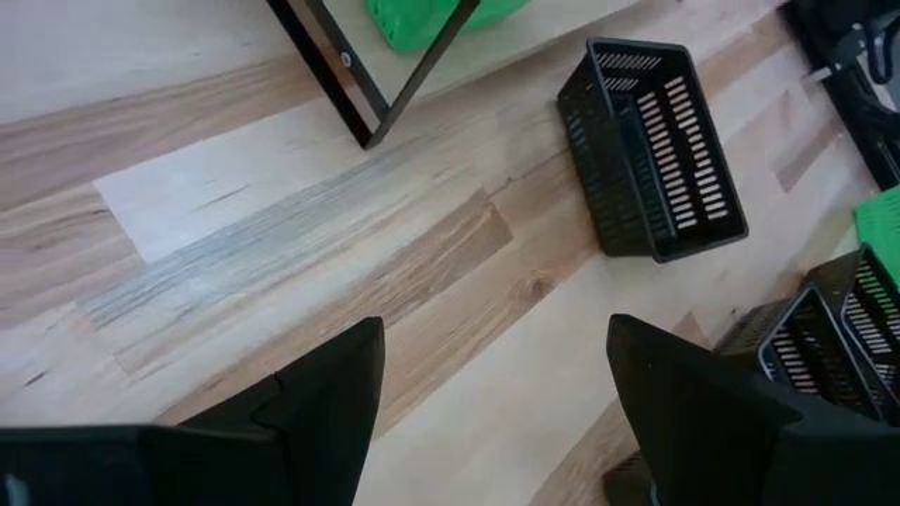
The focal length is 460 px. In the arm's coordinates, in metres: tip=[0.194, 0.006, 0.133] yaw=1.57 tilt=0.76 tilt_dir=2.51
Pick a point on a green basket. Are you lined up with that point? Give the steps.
Green basket: pixel (404, 26)
Spot straight below the gripper: (335, 354)
Offset right in the image ≈ 0.005 m
Offset up in the image ≈ 0.152 m
Image right, in the arm's axes = (cos(yaw), sin(yaw)) = (cos(1.57), sin(1.57)) = (0.001, 1.000)
Image up, in the arm's axes = (-sin(yaw), cos(yaw)) = (-1.000, 0.001)
Move = offset right × image right + offset up × image up = 0.005 × (0.001, 1.000) + 0.152 × (-1.000, 0.001) = (-0.152, 0.005) m
Target = tip + move = (0.194, 0.006) + (-0.152, 0.005) = (0.042, 0.011) m
Length of the move = √((-0.152)² + 0.005²) = 0.152 m
Lined up (within 0.02 m)? 0.152 ≥ 0.02, so no
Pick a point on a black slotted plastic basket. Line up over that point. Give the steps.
Black slotted plastic basket: pixel (785, 343)
Spot straight below the gripper: (335, 354)
Offset right in the image ≈ 0.398 m
Offset up in the image ≈ 0.015 m
Image right, in the arm's axes = (cos(yaw), sin(yaw)) = (cos(1.57), sin(1.57)) = (0.001, 1.000)
Image up, in the arm's axes = (-sin(yaw), cos(yaw)) = (-1.000, 0.001)
Move = offset right × image right + offset up × image up = 0.398 × (0.001, 1.000) + 0.015 × (-1.000, 0.001) = (-0.015, 0.398) m
Target = tip + move = (0.194, 0.006) + (-0.015, 0.398) = (0.179, 0.404) m
Length of the move = √((-0.015)² + 0.398²) = 0.398 m
Lined up to begin with (within 0.02 m)? 0.398 ≥ 0.02, so no
